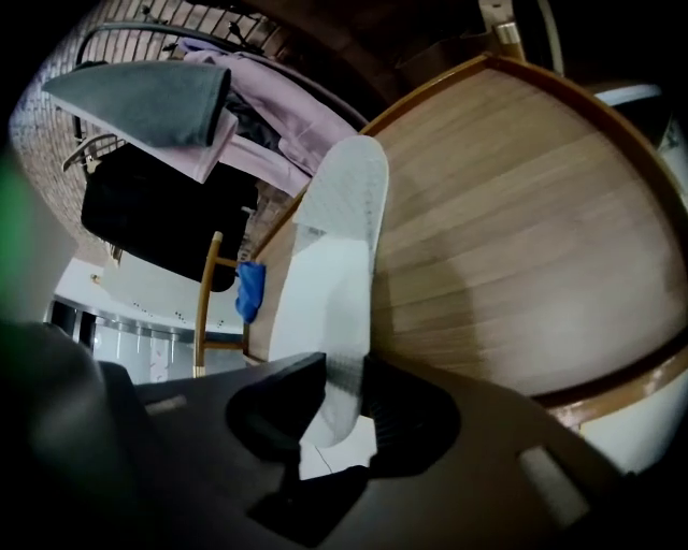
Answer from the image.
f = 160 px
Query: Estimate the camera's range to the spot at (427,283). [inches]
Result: 3.8 inches
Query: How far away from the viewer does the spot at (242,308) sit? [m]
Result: 0.338 metres
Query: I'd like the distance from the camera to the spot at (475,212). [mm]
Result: 80 millimetres
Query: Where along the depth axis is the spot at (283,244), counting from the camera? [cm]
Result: 29.7 centimetres
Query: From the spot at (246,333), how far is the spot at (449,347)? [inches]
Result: 17.0 inches
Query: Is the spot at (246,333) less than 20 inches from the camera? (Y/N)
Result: Y
